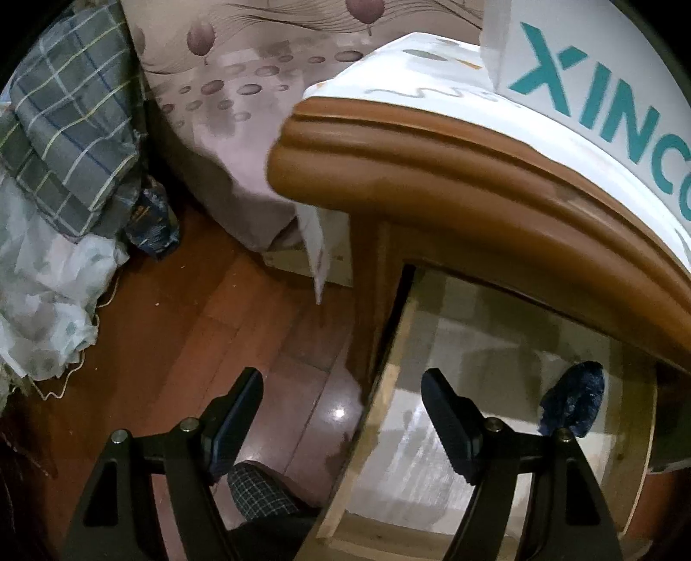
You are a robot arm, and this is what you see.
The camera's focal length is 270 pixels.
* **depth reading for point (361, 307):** 8 inches
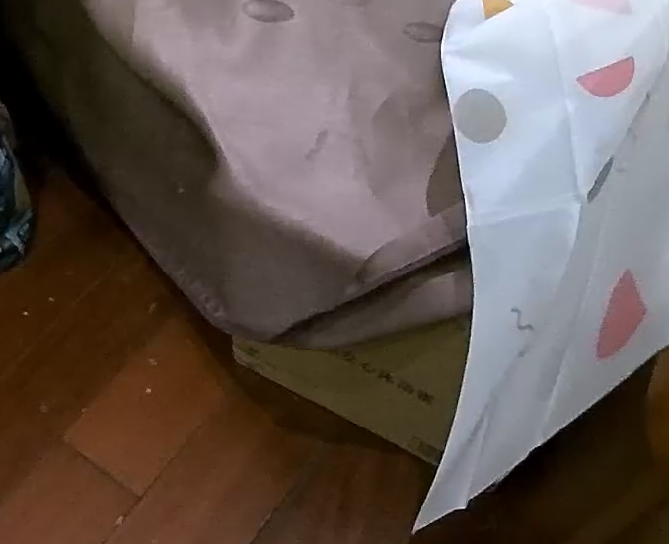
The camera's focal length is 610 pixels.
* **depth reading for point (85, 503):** 20 inches
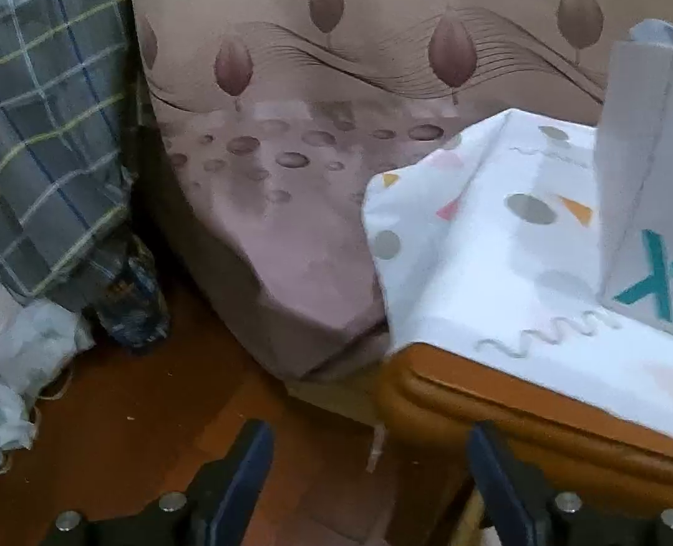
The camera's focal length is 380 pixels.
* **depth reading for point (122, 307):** 29 inches
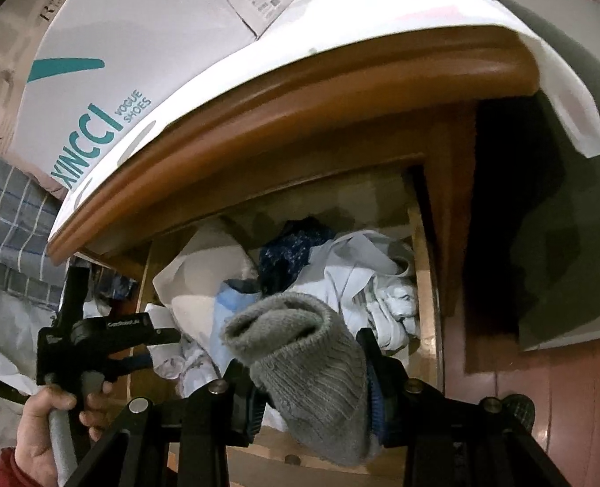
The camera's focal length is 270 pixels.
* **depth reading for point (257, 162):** 6 inches
